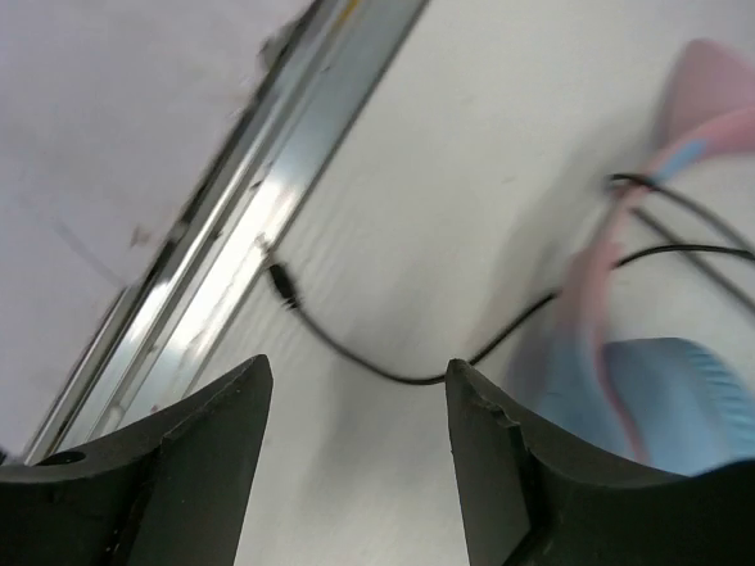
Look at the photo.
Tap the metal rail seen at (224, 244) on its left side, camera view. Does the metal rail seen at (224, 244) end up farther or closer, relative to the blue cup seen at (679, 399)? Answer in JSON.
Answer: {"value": "closer"}
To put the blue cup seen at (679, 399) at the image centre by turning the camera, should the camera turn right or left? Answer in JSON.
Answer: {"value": "right"}
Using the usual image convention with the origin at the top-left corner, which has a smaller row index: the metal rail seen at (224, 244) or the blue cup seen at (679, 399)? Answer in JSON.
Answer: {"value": "the metal rail"}
